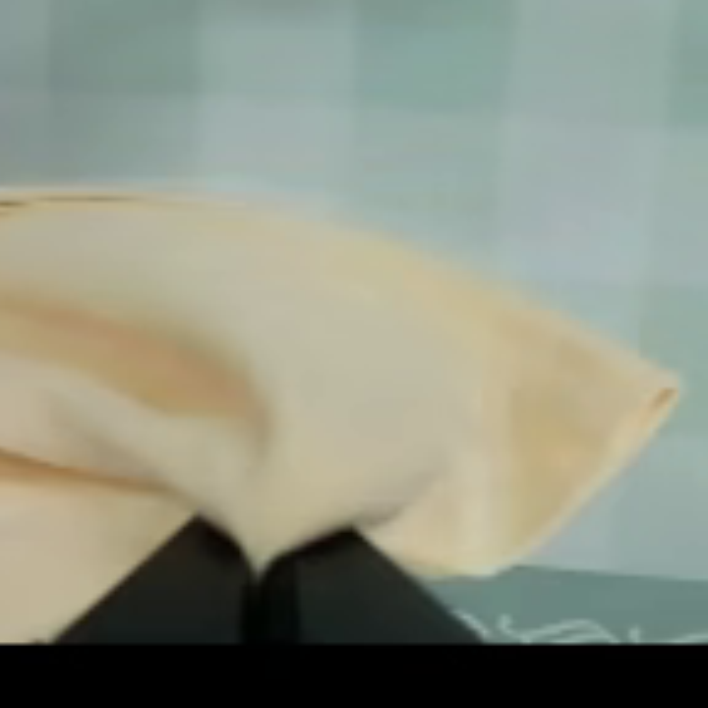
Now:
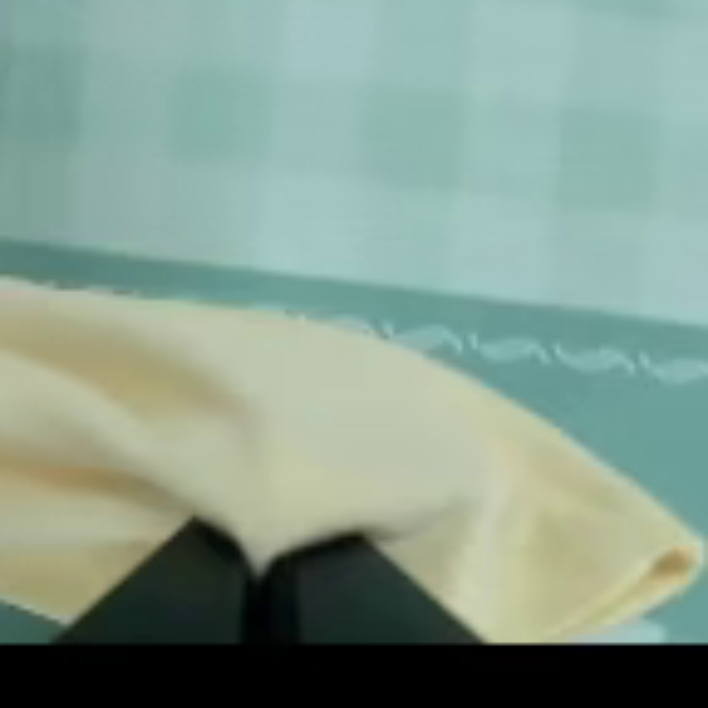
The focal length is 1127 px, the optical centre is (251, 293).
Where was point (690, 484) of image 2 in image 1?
out of view
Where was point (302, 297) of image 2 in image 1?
hidden
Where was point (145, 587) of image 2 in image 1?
on the gripper
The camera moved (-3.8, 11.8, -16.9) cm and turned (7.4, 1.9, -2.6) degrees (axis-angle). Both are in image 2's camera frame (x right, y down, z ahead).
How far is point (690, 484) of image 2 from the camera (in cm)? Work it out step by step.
In image 1: out of view, so can't triangulate
Depth ≈ 46.1 cm
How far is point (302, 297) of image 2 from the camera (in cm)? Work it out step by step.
In image 1: hidden, so can't triangulate
Depth ≈ 46.8 cm
